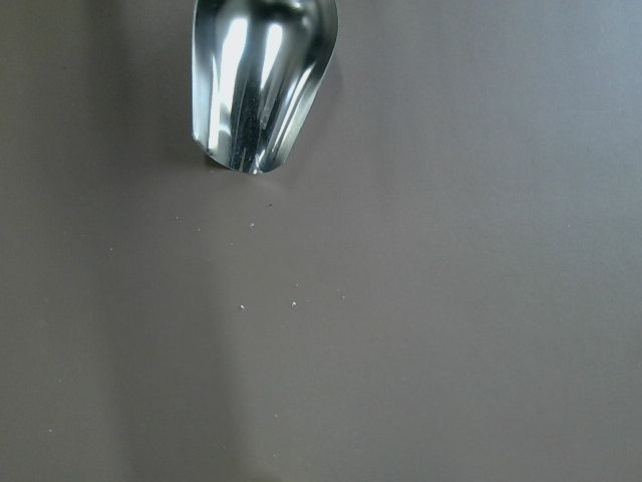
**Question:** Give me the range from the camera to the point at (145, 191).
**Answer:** 14 inches

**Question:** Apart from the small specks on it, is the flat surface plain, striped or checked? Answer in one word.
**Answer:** Plain

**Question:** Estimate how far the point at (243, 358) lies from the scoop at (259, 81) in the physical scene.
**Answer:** 8 inches

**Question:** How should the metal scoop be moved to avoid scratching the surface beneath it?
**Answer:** Lift it, don't drag it

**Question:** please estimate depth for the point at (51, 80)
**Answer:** 13 inches

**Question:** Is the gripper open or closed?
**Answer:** No gripper jaws can be seen in the photo, so it's not possible to tell.

